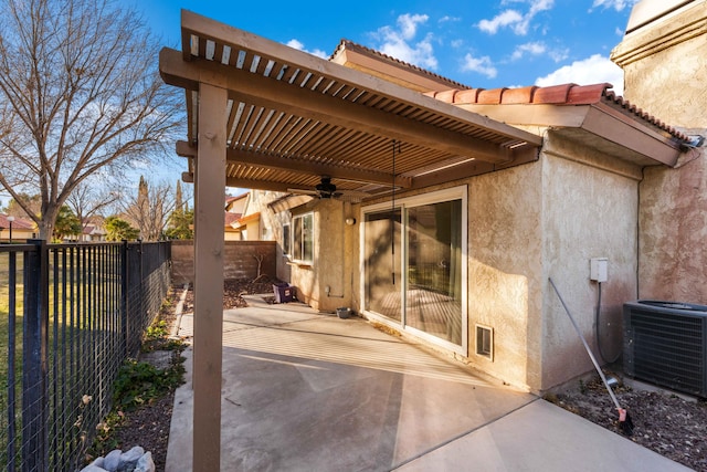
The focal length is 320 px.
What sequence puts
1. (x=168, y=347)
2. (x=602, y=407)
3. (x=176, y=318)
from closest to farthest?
(x=602, y=407) < (x=168, y=347) < (x=176, y=318)

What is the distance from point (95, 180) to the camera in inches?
484

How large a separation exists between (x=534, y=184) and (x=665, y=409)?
2826 mm

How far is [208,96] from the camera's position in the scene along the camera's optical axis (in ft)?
6.97

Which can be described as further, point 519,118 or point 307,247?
point 307,247

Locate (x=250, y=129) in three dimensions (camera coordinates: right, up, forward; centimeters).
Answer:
(-113, 116, 349)

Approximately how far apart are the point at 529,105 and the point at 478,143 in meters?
0.69

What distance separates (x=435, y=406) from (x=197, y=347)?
2.65 meters

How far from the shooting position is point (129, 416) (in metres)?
3.20

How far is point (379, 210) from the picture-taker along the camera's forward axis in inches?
268

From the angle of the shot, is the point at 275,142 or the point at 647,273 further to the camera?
the point at 647,273

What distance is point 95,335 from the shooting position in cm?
286

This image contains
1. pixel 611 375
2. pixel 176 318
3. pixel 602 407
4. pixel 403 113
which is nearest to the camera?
pixel 403 113

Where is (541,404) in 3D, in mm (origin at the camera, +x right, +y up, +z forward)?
(2087, -1860, 3539)

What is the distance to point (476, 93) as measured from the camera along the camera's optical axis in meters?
3.82

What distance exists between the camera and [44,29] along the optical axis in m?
9.22

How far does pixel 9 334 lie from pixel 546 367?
4.62m

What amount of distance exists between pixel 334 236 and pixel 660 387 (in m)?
6.04

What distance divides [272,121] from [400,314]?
4.28m

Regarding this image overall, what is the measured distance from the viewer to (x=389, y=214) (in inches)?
255

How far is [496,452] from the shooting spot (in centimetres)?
274

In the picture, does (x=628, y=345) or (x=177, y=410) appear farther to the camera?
(x=628, y=345)

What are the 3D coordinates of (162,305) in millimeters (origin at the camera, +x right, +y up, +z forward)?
(-4828, -1763, 8094)
